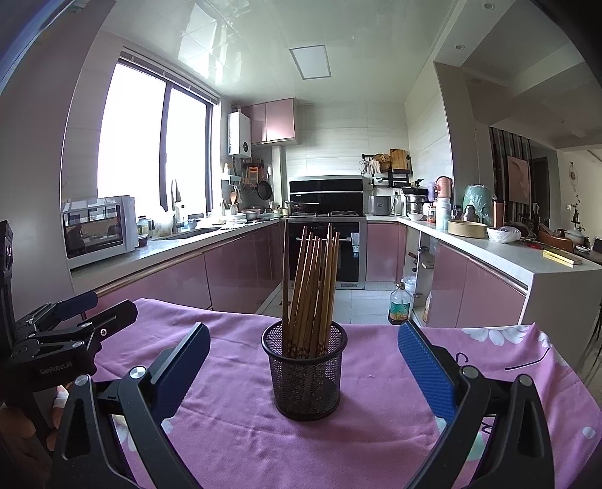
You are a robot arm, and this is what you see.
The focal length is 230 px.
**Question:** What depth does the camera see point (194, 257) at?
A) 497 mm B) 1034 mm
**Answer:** B

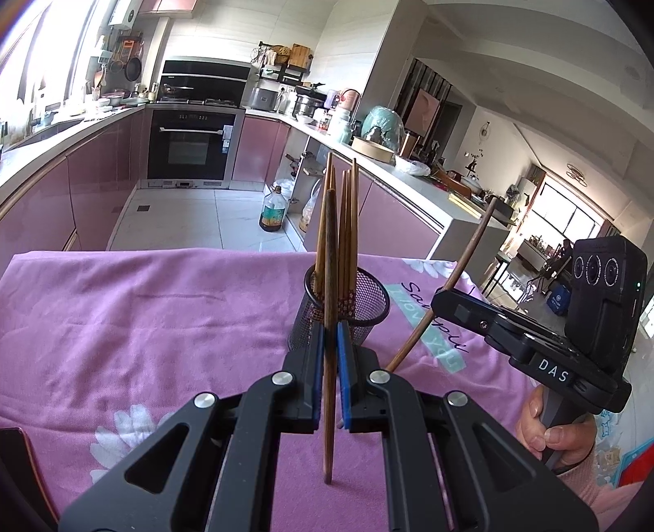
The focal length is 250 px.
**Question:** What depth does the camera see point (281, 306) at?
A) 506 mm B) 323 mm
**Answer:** B

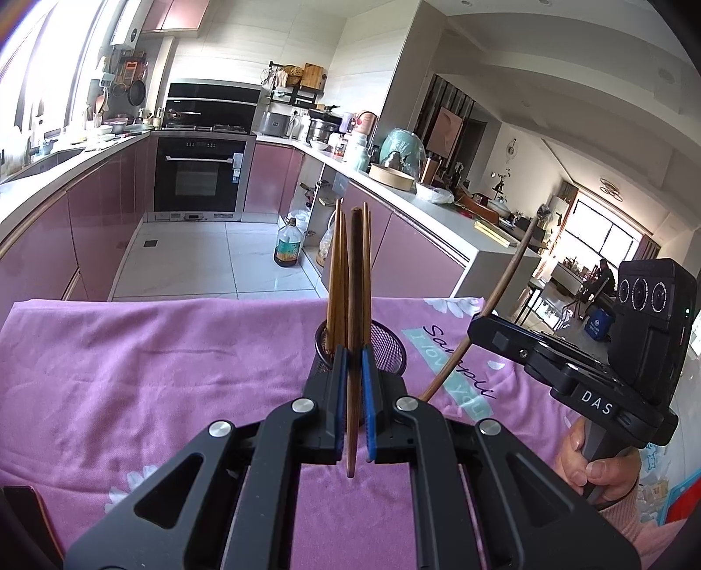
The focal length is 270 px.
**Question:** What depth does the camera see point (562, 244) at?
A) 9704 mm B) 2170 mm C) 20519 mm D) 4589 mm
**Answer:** D

